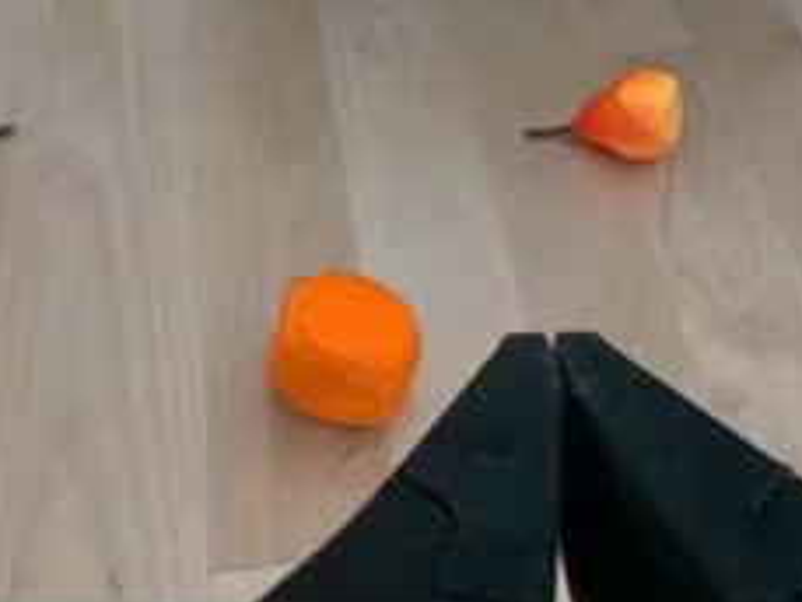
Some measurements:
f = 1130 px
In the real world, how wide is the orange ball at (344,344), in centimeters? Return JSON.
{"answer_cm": 3.7}
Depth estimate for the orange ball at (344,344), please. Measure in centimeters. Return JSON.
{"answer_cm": 28.6}
